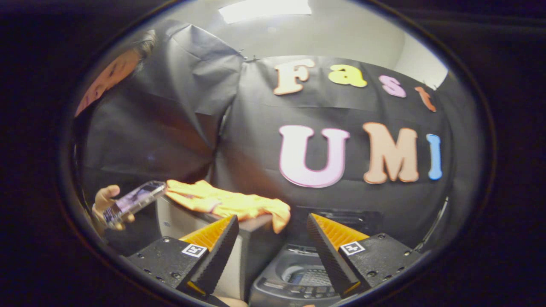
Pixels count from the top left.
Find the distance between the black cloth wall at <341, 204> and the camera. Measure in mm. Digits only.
447
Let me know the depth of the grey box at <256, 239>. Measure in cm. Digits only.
21.8
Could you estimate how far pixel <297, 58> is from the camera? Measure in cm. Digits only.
70.4
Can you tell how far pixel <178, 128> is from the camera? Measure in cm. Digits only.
49.6
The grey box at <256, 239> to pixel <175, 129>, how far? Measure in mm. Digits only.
580
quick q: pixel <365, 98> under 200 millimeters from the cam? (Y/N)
N
